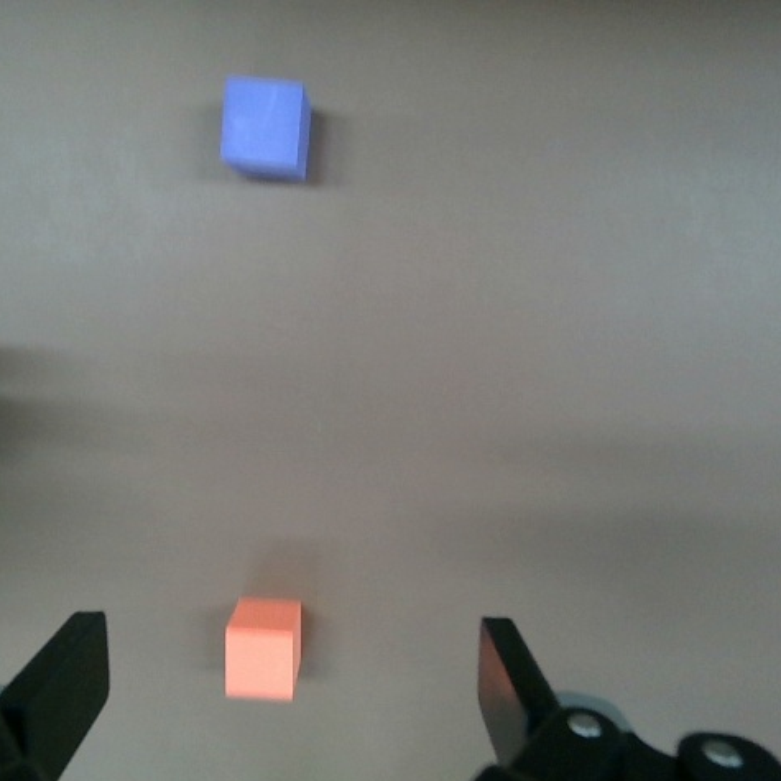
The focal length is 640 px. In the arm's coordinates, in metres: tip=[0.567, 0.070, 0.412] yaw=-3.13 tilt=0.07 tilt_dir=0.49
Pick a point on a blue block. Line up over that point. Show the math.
Blue block: pixel (265, 130)
Where the gripper would land: (351, 395)
Gap right in the image ≈ -0.061 m
Gap up in the image ≈ 0.214 m
Image right, in the arm's axes = (cos(yaw), sin(yaw)) = (cos(-3.13), sin(-3.13)) = (-1.000, -0.012)
Image up, in the arm's axes = (-sin(yaw), cos(yaw)) = (0.012, -1.000)
Move = gap right * image right + gap up * image up = -0.061 * (-1.000, -0.012) + 0.214 * (0.012, -1.000) = (0.064, -0.213) m
Target = tip + move = (0.567, 0.070) + (0.064, -0.213) = (0.631, -0.143) m
Length of the move = sqrt(0.064^2 + (-0.213)^2) = 0.222 m
Lined up to begin with (within 0.02 m)? 0.222 >= 0.02, so no
